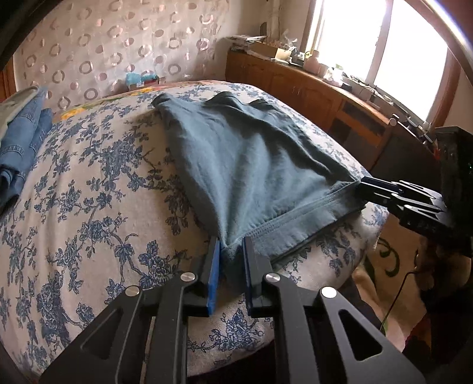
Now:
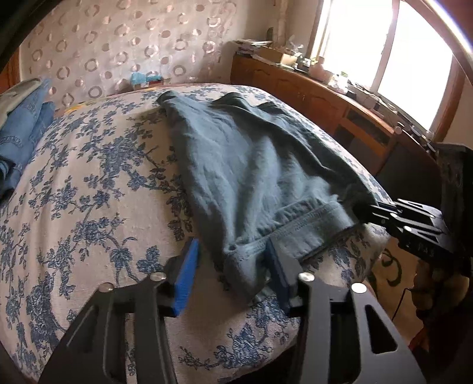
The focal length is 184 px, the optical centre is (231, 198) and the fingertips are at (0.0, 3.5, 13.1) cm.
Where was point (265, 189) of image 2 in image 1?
[255, 184]
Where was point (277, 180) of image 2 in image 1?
[267, 175]
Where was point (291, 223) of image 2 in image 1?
[278, 218]
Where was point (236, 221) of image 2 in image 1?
[228, 215]
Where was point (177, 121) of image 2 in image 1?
[171, 123]
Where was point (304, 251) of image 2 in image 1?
[290, 245]
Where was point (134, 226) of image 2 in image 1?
[135, 223]
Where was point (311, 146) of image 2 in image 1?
[301, 141]
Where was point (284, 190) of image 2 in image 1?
[274, 185]
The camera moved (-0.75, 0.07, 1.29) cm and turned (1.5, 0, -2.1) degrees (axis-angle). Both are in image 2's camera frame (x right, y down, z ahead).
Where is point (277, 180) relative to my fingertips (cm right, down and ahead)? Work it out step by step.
Match in image 1: (267, 175)
Lens distortion: small
Without the rotation = (267, 175) rotated by (-1.5, 0, 2.1) degrees = (268, 181)
Parallax in x = 268 - 277 = -9 px, too small to triangulate
Depth by eye ≈ 17.3 cm
Right of the camera = (x - centre x) · depth / focal length = (277 - 231) · 17.3 / 184 = 4.3 cm
Down from the camera = (y - centre y) · depth / focal length = (180 - 198) · 17.3 / 184 = -1.7 cm
Offset = (right, down, depth) - fingertips = (4.3, -1.7, 17.3) - (0.0, 3.5, 13.1) = (4.3, -5.2, 4.2) cm
Between the fingers? no
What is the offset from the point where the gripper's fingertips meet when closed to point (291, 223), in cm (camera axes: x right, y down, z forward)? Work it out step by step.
Match in image 1: (278, 218)
Lens distortion: small
Without the rotation = (278, 218) rotated by (-1.5, 0, 2.1) degrees = (277, 225)
Parallax in x = 277 - 291 = -14 px
Pixels from centre = 277 - 231 = 46 px
Depth = (focal length · move right - pixels from centre · move ahead) / parallax = (184 · (-0.75) - 46 · 1.29) / (-14) = (-138 - 59.34) / (-14) = -197.34 / (-14) = 14.1 cm
Right of the camera ≈ 4.8 cm
Down from the camera ≈ 2.0 cm
Offset = (right, down, depth) - fingertips = (4.8, 2.0, 14.1) - (0.0, 3.5, 13.1) = (4.8, -1.5, 1.0) cm
Between the fingers? maybe
